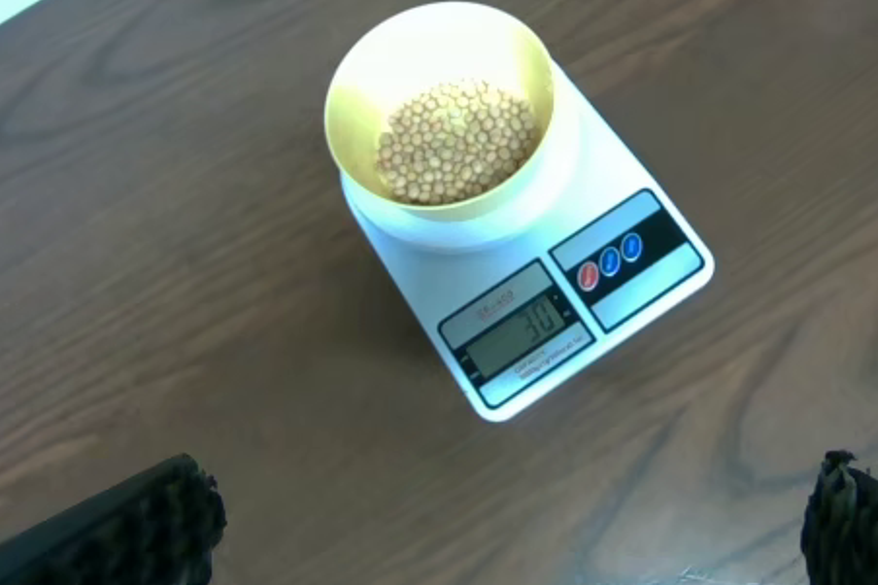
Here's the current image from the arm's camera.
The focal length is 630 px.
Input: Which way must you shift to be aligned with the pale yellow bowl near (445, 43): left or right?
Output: left
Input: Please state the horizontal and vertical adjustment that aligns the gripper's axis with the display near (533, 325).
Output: 8 mm right; 98 mm down
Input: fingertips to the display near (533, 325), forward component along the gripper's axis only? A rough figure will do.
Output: 223 mm
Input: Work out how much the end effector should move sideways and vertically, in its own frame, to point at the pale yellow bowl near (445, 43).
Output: 40 mm left; 37 mm up
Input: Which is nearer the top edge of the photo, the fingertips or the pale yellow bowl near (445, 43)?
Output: the pale yellow bowl near (445, 43)
